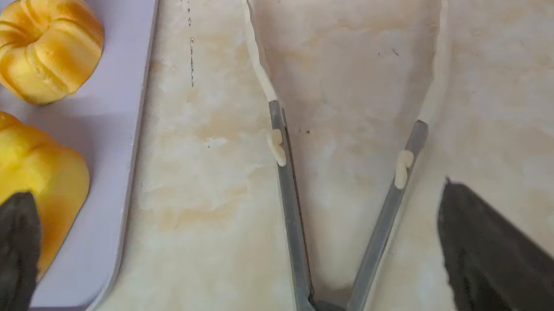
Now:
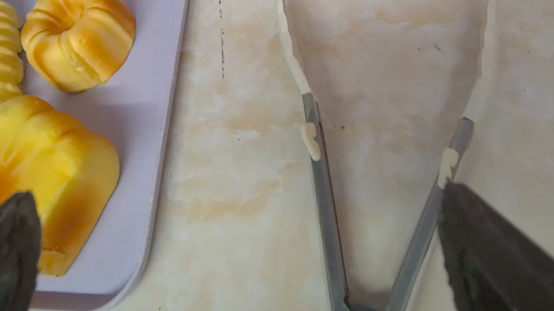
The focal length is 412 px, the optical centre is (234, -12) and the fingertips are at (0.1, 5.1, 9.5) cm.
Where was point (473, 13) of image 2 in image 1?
[428, 19]
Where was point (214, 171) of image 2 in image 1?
[184, 178]
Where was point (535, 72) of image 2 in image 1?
[483, 75]
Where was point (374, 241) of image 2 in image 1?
[337, 239]
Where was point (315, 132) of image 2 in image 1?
[281, 138]
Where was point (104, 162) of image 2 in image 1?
[73, 175]
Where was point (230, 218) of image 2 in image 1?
[200, 224]
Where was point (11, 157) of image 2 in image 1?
out of view
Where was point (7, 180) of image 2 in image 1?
out of view
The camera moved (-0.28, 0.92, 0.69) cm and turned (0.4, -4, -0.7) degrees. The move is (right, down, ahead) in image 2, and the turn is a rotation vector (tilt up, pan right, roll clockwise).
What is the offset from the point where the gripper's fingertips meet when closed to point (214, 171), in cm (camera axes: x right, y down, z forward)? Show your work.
Same point in image 1: (184, 178)
Lens distortion: small
With the camera's turn undone = (184, 178) rotated by (-0.4, 4, 0.7) degrees = (211, 180)
Shift in y = 180 − 171 = 9 px, too small to triangulate
Depth by eye ≈ 27.8 cm
Right of the camera ≈ -1.3 cm
Down from the camera ≈ 11.5 cm
Offset = (right, down, depth) − fingertips = (-1.3, 11.5, 27.8) − (0.1, 5.1, 9.5) = (-1.4, 6.4, 18.3) cm
Would the fingertips close on that exact spot? no
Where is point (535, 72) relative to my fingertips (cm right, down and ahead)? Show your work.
Same point in image 1: (483, 75)
Lens distortion: small, but non-square pixels can throw off triangulation
Depth by eye ≈ 25.8 cm
Right of the camera ≈ 18.9 cm
Down from the camera ≈ 5.0 cm
Offset = (right, down, depth) − fingertips = (18.9, 5.0, 25.8) − (0.1, 5.1, 9.5) = (18.8, -0.1, 16.3) cm
Would the fingertips close on that exact spot? no
